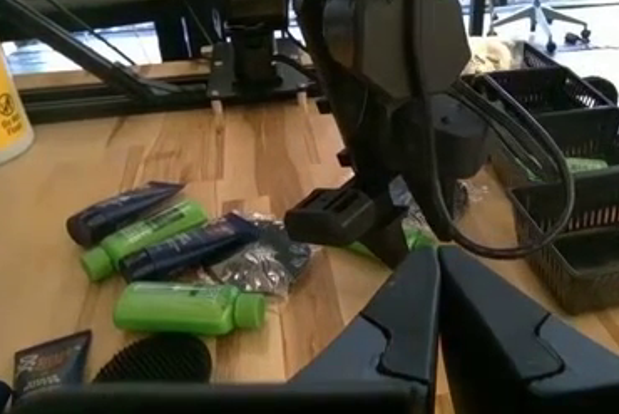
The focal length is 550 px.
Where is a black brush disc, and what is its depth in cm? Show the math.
Location: (168, 357)
Endpoints: (112, 357), (209, 357)
Apparent span = 209 - 112 = 97 px
Real span ≈ 6.2 cm
Depth = focal length × real span / apparent span = 550 × 6.2 / 97 = 35.2 cm
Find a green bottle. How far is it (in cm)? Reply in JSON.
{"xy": [178, 218], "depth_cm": 45.0}
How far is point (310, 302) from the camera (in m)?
0.403
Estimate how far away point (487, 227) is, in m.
0.483
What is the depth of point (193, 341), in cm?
36.0
